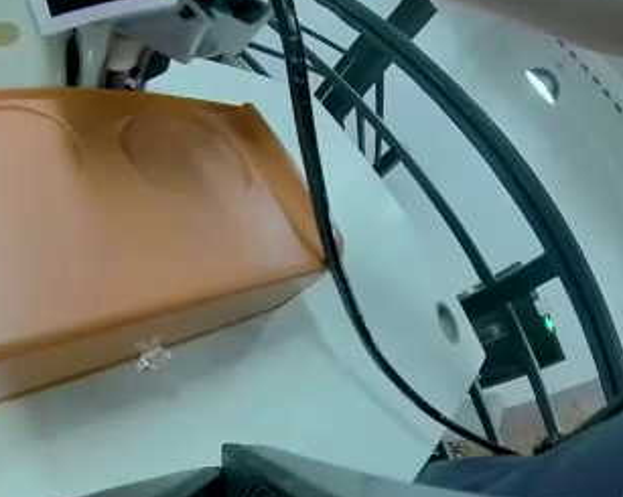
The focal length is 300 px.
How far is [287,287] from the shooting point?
198mm

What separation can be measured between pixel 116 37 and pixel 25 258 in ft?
0.500

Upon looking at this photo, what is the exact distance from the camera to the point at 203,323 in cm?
17.0

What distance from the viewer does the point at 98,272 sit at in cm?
10.7

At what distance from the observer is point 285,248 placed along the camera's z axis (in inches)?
7.58

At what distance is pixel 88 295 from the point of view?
3.92 inches

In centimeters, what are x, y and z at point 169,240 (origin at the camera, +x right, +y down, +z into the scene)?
(-6.9, -0.6, 14.0)

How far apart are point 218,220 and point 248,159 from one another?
72mm

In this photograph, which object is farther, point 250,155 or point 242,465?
point 250,155

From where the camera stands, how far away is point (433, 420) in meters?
0.324

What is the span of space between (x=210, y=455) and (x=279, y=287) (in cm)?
11.4

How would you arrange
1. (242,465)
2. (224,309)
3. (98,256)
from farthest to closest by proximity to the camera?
(224,309), (98,256), (242,465)

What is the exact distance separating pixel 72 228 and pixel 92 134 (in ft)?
0.223

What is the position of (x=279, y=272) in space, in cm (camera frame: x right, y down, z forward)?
(-1.8, 1.4, 17.9)

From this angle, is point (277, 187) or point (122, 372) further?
point (277, 187)

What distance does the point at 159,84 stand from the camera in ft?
1.110

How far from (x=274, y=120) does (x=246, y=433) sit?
43.4 centimetres

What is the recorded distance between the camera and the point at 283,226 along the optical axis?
0.667 feet

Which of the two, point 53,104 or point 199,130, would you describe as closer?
point 53,104

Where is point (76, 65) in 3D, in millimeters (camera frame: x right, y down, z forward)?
(-152, -141, 164)

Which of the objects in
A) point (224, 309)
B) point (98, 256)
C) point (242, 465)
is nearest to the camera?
point (242, 465)

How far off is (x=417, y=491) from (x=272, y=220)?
0.163m

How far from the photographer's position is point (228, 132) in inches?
8.82
